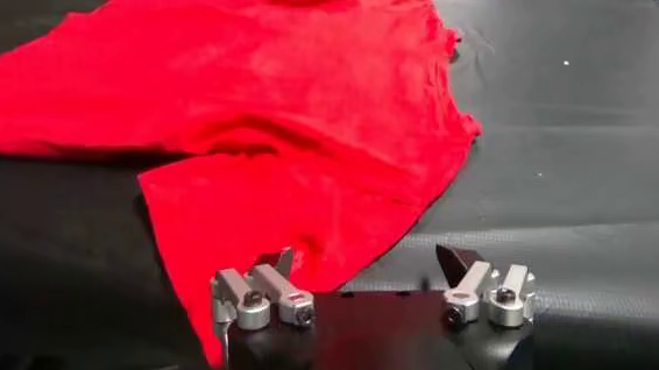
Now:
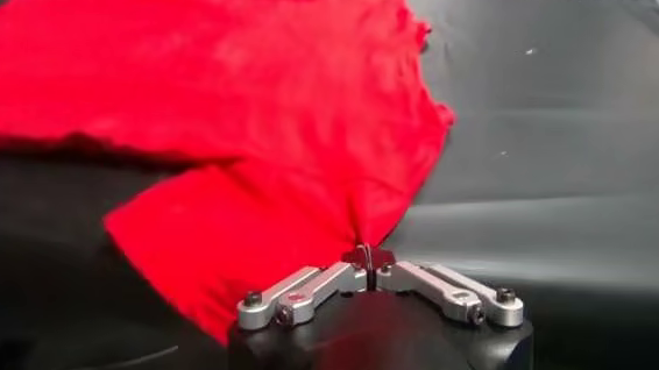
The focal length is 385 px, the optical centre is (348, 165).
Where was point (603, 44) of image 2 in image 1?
[643, 54]
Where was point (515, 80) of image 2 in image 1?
[547, 93]
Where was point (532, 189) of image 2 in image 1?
[567, 213]
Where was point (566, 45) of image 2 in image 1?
[603, 55]
